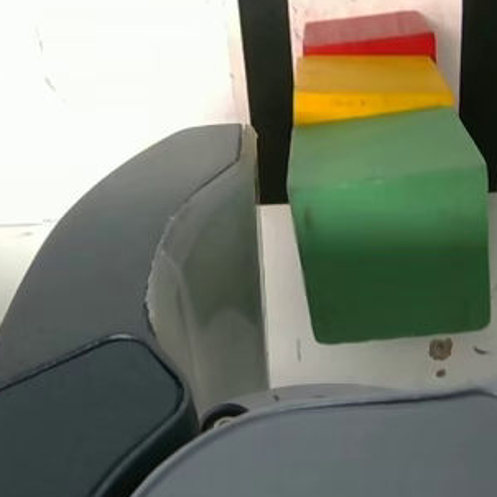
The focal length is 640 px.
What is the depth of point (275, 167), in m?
0.26
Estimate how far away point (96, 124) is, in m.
0.26
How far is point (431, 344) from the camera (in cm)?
29.0
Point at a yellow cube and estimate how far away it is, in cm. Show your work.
Position in the image: (371, 89)
Edge pixels: (295, 91), (442, 74)
Span in the image = sqrt((442 - 295)**2 + (91 - 74)**2) = 148 px
Actual span ~ 4.2 cm
Distance from the camera = focal length * actual span / span in the image = 640 * 4.2 / 148 = 18.2 cm
